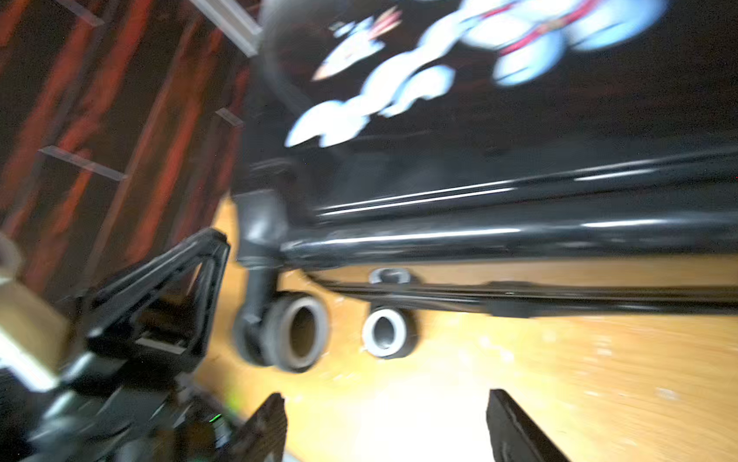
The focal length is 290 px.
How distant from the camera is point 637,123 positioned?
0.096 m

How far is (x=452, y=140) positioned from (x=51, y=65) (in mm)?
714

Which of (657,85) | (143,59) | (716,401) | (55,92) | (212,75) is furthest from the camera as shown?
(212,75)

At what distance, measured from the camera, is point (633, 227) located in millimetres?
92

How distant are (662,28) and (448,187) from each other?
85mm

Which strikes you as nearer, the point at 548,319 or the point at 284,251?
the point at 284,251

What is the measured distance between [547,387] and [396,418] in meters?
0.163

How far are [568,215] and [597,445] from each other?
0.252 meters

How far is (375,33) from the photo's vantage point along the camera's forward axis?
0.570 feet

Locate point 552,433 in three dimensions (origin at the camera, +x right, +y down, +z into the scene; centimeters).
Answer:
(16.5, 17.0, 25.5)

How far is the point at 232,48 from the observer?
0.736 m

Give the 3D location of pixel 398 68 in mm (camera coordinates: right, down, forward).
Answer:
(16, -81, 159)

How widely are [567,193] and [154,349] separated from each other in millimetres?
222

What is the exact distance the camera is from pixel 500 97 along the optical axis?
12.4 centimetres

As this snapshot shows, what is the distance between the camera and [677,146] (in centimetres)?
9.0

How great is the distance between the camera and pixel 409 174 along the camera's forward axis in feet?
0.458

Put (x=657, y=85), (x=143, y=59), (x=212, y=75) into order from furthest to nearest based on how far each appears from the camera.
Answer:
(x=212, y=75)
(x=143, y=59)
(x=657, y=85)

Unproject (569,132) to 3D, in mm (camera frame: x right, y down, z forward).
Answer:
(73, -34, 107)

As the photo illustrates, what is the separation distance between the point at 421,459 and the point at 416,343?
11.0 cm

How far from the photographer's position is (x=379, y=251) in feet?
0.479

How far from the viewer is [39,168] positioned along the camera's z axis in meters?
0.505

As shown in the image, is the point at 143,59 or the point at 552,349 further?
the point at 143,59

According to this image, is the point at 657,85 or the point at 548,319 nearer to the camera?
the point at 657,85
